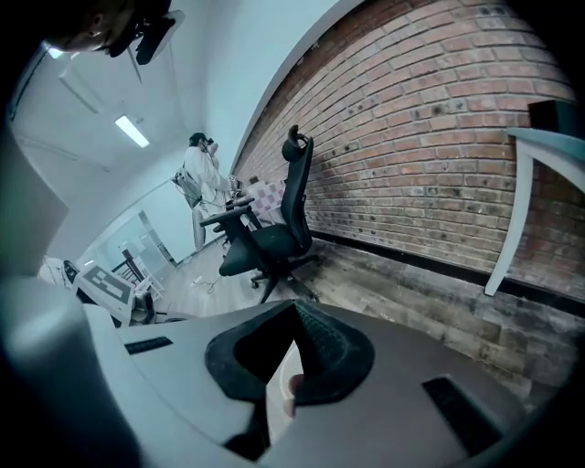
Estimate the true distance between the person near [199, 182] and the black office chair near [273, 228].
[A] 0.328 m
[B] 0.526 m
[C] 0.842 m
[D] 0.205 m
Answer: C
Please tell me the depth of the black office chair near [273, 228] as seen from the camera.
[A] 2.382 m
[B] 1.083 m
[C] 0.730 m
[D] 1.606 m
Answer: B
The person near [199, 182] is how far from the camera?
[A] 3.426 m
[B] 2.339 m
[C] 1.597 m
[D] 1.090 m
Answer: D
Estimate depth: the point at [266, 193].
[A] 0.297 m
[B] 1.300 m
[C] 2.718 m
[D] 0.622 m
Answer: B
which of the point at [354, 282] and the point at [233, 112] does the camera see from farther away
[A] the point at [233, 112]
[B] the point at [354, 282]
Answer: A
Let me know how far beyond the point at [361, 284] the point at [244, 169] sits along the viewing direction.
[A] 1.525 m
[B] 0.410 m
[C] 2.941 m
[D] 0.791 m
Answer: A
I want the one farther from the camera, the point at [271, 129] or the point at [355, 203].
[A] the point at [355, 203]
[B] the point at [271, 129]
Answer: B
Compute the norm of the vector from the point at [354, 282] to the point at [355, 203].
[A] 0.538 m
[B] 0.139 m
[C] 1.059 m
[D] 0.273 m
Answer: A
